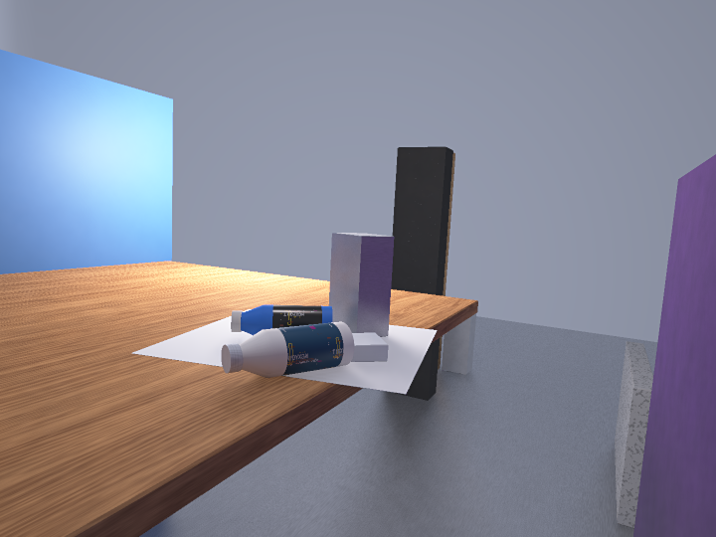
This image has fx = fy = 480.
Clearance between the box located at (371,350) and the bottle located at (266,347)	1.6 cm
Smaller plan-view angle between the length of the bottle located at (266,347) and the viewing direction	55 deg
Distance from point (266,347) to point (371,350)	15.0 cm
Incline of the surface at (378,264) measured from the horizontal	90 deg
